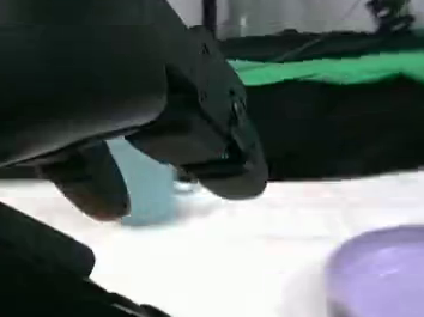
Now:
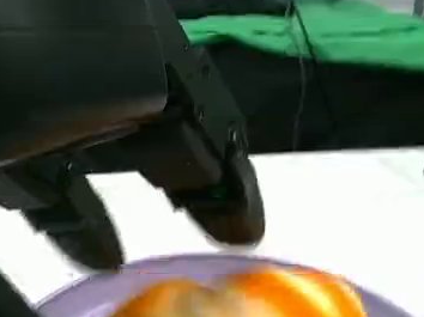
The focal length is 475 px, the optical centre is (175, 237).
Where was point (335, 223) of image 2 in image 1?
out of view
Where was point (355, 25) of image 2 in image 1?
out of view
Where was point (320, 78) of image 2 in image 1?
out of view
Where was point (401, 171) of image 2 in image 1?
out of view
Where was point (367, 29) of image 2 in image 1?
out of view
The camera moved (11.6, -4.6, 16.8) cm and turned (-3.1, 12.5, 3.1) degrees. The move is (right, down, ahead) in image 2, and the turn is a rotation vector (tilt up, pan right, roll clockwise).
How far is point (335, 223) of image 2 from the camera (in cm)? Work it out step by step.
In image 1: out of view, so can't triangulate
Estimated depth ~ 39.1 cm
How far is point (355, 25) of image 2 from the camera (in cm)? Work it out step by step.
In image 1: out of view, so can't triangulate
Estimated depth ~ 86.1 cm
